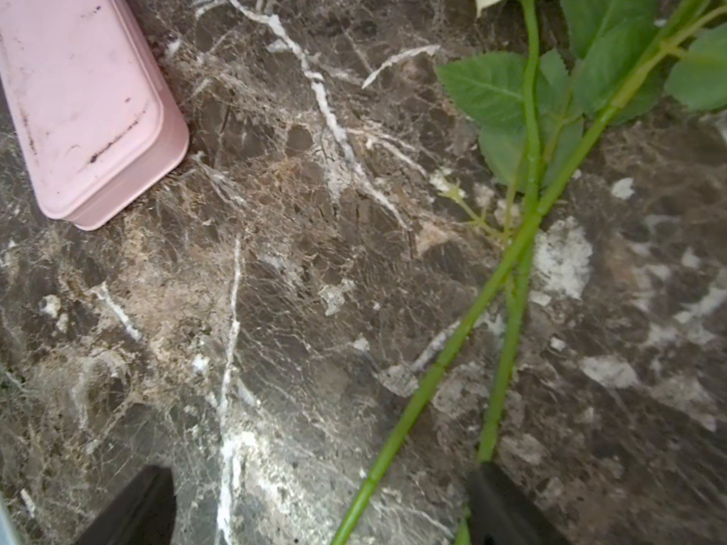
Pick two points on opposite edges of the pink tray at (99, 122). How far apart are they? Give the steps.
True span ≈ 9.3 cm
Edge pixels: (9, 107), (145, 41)
Span in pixels = sqrt((145 - 9)^2 + (107 - 41)^2) = 151 px
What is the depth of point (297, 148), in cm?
21.9
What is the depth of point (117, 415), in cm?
21.5
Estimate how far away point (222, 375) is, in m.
0.203
